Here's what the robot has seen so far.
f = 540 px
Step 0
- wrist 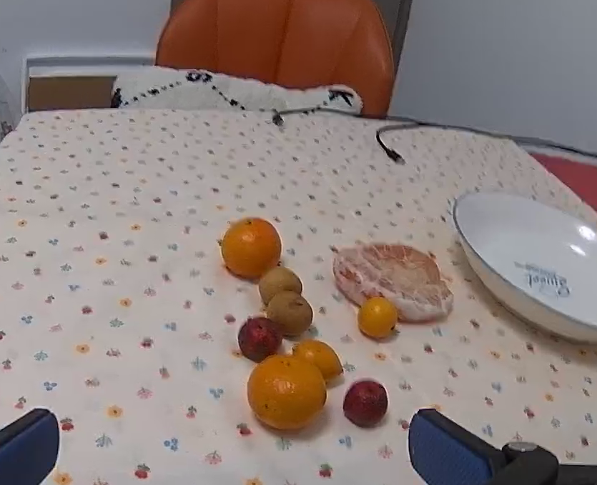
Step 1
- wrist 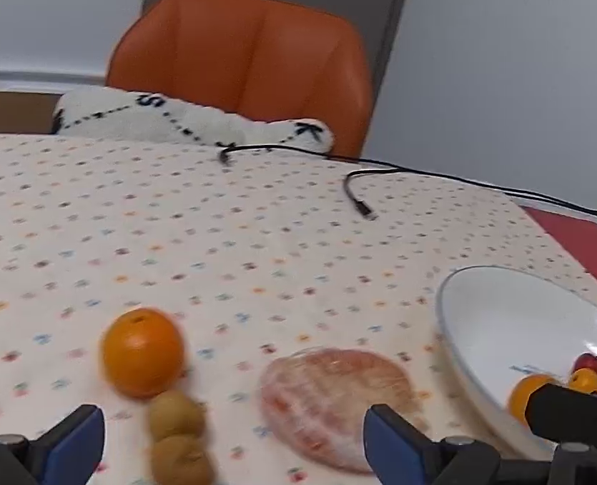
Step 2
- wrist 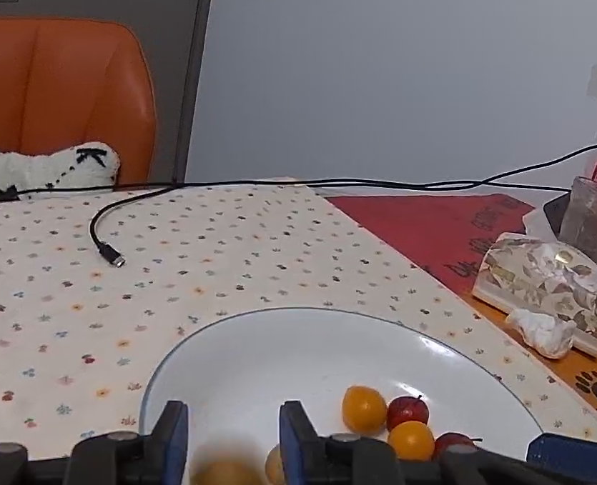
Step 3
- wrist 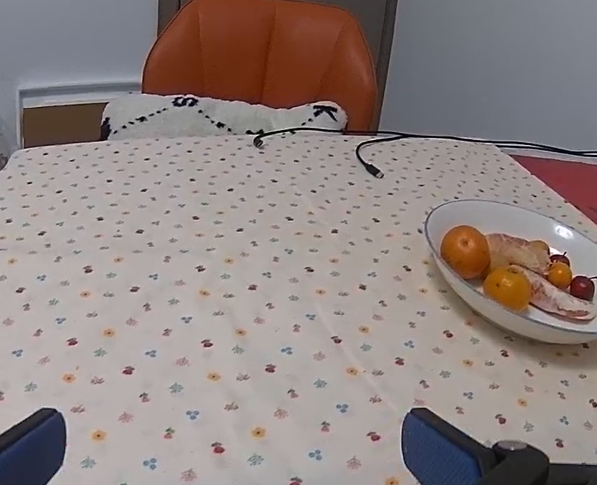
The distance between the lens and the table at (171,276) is 40.3 cm.
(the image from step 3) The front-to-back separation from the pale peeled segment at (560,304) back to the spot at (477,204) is 10.7 cm.
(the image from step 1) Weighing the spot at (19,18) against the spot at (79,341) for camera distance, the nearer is the spot at (79,341).
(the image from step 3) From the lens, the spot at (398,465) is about 27.5 cm away.
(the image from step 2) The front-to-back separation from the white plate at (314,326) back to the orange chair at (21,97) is 48.4 cm.
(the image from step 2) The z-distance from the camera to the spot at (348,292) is 43.0 cm.
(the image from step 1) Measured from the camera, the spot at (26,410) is 20.9 cm away.
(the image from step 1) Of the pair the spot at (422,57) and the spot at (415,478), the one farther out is the spot at (422,57).
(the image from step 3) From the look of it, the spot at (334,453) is 27.7 cm from the camera.
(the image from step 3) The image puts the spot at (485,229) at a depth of 50.4 cm.
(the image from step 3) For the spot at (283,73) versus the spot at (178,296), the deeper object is the spot at (283,73).
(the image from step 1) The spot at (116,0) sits 149.5 cm from the camera.
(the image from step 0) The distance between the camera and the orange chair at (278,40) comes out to 107.2 cm.
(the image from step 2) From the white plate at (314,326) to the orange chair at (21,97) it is 74.3 cm.
